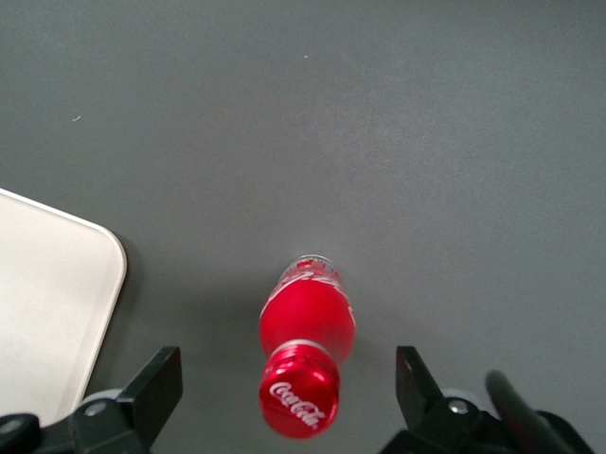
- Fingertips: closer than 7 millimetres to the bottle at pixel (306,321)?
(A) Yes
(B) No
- B
